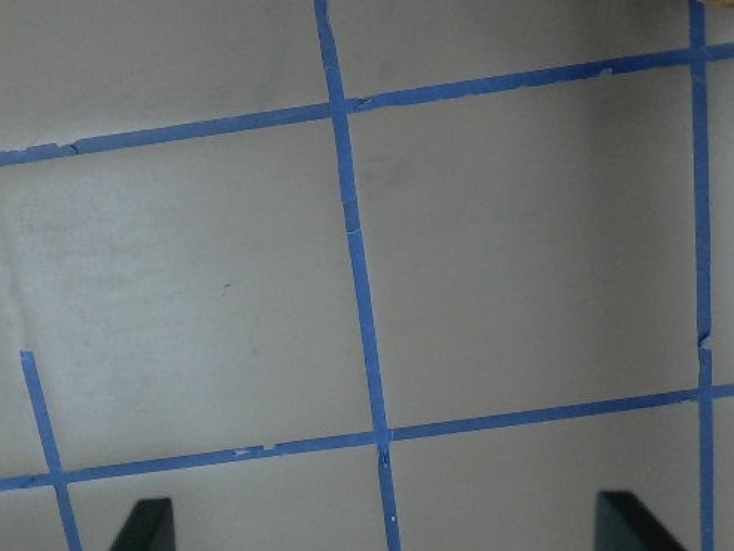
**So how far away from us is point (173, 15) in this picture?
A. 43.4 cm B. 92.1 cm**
A. 43.4 cm

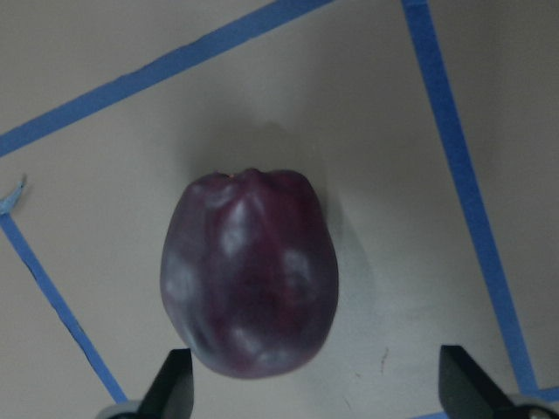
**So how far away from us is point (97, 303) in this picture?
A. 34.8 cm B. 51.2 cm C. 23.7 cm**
C. 23.7 cm

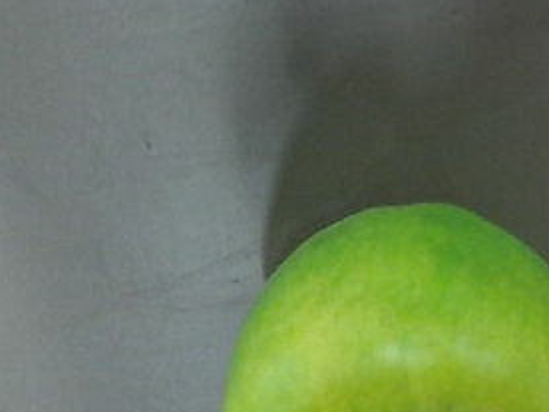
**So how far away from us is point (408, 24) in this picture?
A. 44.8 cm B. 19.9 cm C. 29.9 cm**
B. 19.9 cm

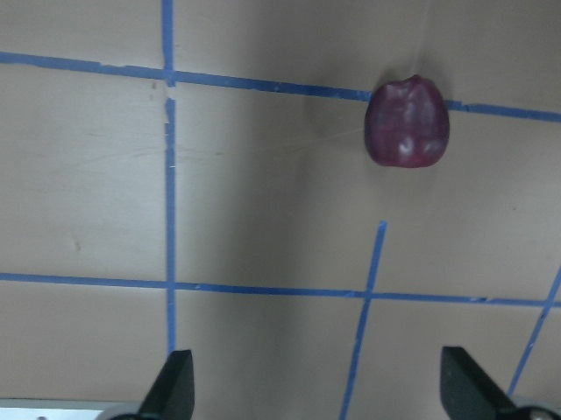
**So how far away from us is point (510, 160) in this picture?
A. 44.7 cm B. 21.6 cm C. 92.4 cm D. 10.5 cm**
A. 44.7 cm

